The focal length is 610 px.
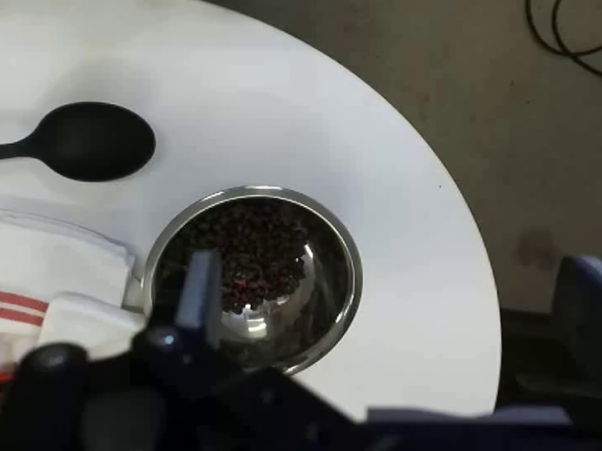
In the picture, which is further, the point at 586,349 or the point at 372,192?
the point at 372,192

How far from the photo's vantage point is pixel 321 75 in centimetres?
56.1

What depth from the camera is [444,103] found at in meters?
1.41

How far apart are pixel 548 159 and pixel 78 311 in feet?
4.20

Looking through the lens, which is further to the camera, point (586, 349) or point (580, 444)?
point (586, 349)

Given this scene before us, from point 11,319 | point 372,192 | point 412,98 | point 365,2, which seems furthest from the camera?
point 412,98

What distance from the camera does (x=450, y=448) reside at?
0.305 feet

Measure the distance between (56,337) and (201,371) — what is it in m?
0.51

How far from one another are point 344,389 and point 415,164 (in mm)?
274

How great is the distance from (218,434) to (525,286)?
165.7 centimetres

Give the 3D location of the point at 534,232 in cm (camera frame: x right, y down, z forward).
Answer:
(59.0, 1.7, 158.8)

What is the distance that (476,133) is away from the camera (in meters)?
1.46

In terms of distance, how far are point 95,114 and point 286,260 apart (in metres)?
0.23

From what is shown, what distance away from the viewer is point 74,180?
1.715 ft

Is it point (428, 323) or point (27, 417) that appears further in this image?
point (428, 323)

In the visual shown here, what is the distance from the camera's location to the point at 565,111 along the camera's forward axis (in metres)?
1.47

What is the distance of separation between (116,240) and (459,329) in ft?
1.27

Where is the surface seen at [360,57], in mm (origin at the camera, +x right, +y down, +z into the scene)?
(130, -367, 1331)

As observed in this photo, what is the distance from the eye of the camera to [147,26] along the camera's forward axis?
1.690 ft

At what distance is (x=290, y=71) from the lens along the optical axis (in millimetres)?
555

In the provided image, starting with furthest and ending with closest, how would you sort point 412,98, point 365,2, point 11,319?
point 412,98, point 365,2, point 11,319

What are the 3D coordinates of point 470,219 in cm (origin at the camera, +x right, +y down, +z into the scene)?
(17.4, -0.7, 64.3)

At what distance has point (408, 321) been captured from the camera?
0.68 m
